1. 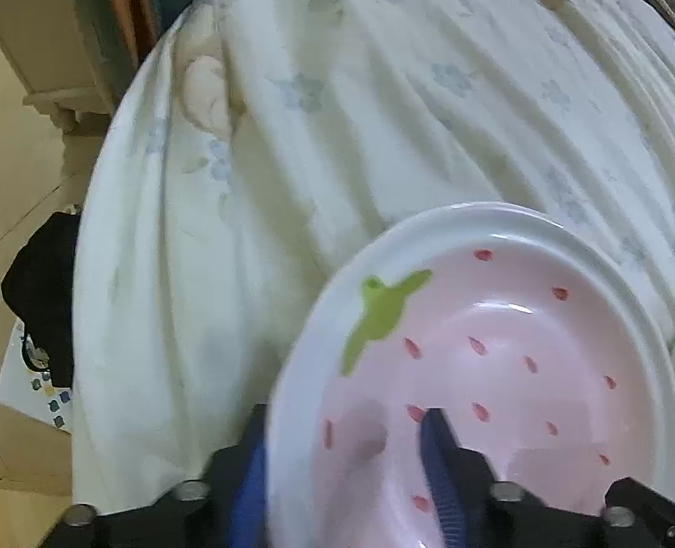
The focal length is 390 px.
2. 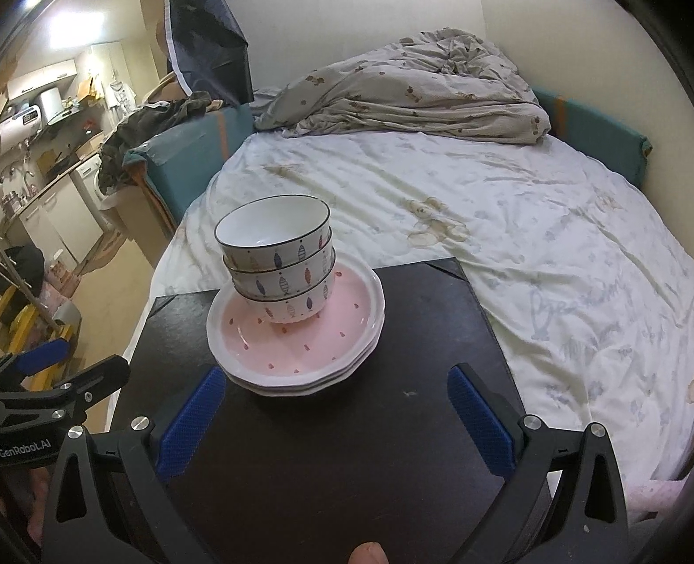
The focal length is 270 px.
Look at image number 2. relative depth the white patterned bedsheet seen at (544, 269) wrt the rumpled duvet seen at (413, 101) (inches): -20
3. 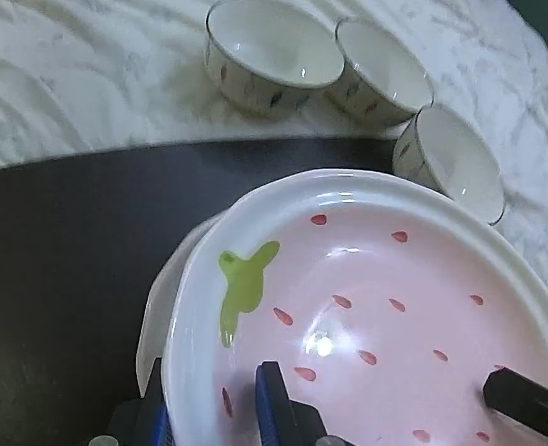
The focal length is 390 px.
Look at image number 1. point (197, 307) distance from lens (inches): 5
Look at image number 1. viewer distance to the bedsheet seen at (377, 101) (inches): 6
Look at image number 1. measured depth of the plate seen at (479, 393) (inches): 6
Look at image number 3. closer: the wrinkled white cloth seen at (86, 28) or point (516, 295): point (516, 295)
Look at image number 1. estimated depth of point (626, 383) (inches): 6
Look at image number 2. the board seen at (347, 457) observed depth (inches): 8
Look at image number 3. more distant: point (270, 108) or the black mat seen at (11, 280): point (270, 108)
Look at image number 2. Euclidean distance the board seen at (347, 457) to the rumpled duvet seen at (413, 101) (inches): 42
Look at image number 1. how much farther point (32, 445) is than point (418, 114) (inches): 11
